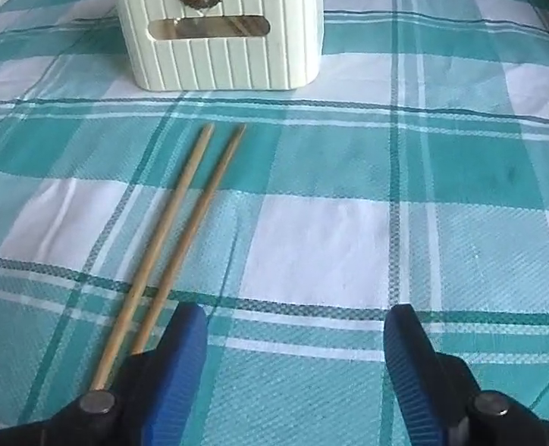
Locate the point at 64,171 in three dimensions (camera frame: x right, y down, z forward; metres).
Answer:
(-0.155, -0.036, 0.318)

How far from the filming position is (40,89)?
40.4cm

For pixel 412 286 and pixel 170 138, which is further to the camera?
pixel 170 138

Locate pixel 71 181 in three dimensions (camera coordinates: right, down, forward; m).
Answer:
(-0.145, -0.028, 0.310)

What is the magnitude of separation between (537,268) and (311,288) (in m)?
0.128

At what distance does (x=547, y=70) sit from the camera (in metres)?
0.357

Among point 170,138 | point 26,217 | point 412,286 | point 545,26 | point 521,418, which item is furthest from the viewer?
point 545,26

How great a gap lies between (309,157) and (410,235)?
0.089 metres

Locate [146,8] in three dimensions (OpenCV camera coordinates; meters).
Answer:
(-0.098, -0.160, 0.317)

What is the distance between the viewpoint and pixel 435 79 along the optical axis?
0.355m

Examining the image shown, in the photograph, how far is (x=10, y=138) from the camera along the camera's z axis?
0.354m

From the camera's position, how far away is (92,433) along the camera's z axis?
7.3 centimetres

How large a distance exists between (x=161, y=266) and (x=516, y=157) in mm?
242

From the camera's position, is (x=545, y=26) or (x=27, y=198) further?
(x=545, y=26)

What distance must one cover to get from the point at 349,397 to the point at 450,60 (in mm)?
305

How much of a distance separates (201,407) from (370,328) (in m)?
0.089

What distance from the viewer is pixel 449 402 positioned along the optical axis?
3.20 inches

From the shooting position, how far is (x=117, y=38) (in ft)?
1.497

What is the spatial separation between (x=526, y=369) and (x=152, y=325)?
0.617 feet

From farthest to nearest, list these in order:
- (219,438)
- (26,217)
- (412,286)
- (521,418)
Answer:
(26,217) → (412,286) → (219,438) → (521,418)

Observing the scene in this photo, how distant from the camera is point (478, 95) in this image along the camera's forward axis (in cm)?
33.8

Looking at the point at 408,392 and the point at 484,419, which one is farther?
the point at 408,392

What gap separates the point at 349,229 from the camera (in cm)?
26.4
